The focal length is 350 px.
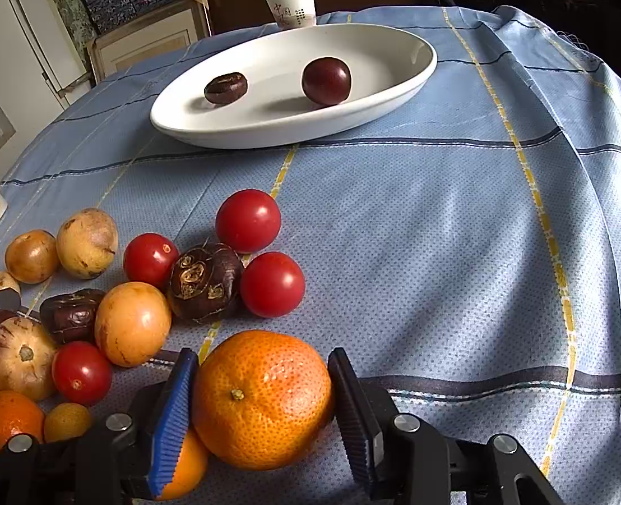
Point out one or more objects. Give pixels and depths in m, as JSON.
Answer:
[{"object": "white oval plate", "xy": [402, 56], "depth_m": 0.284}, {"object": "large orange", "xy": [262, 398], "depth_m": 0.090}, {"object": "paper cup", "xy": [290, 5], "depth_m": 0.391}, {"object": "dark red fruit", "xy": [327, 81], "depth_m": 0.232}]

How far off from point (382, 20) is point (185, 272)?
0.505 meters

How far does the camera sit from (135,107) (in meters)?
0.394

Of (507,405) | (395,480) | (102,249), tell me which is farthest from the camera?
(102,249)

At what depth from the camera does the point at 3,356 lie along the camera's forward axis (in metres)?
0.115

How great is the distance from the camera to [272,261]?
0.468ft

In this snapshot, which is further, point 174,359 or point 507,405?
point 174,359

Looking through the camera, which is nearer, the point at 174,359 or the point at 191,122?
the point at 174,359

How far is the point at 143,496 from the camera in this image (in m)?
0.056

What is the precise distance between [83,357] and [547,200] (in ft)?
0.817

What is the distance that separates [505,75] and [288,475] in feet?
1.159

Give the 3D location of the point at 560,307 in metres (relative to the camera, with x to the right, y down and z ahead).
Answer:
(0.110, 0.021, 0.119)

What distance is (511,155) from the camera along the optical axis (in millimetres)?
194

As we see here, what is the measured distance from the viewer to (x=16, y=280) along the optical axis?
186mm

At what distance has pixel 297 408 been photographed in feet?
0.300

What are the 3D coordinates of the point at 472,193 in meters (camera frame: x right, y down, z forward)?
(0.092, -0.033, 0.179)

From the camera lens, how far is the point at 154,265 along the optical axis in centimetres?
15.7

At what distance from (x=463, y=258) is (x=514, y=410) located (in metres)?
0.074
